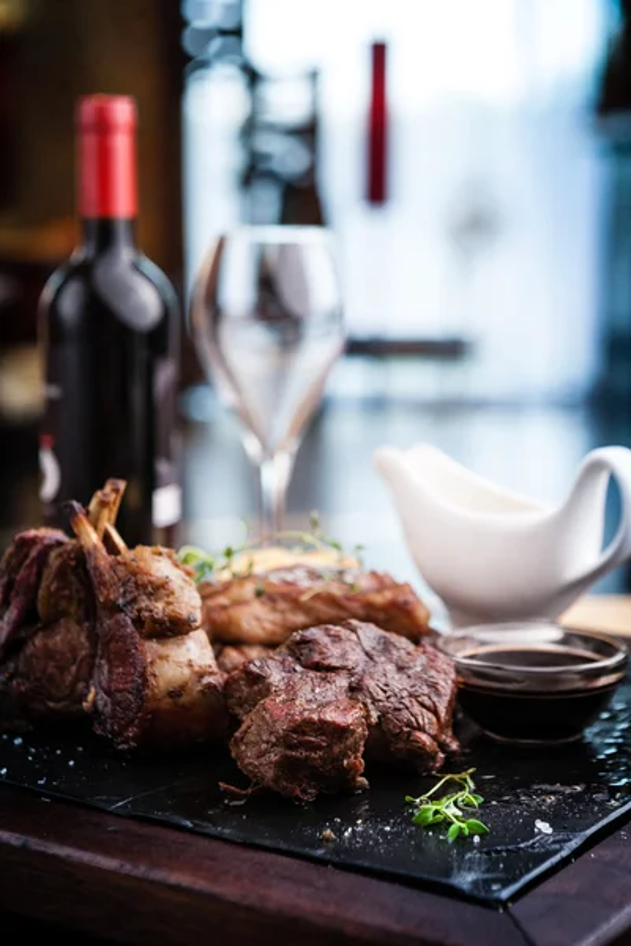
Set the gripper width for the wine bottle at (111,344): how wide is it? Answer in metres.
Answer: The wine bottle at (111,344): about 0.074 metres.
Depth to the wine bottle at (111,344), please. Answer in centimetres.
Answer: Roughly 117.2 centimetres from the viewpoint.
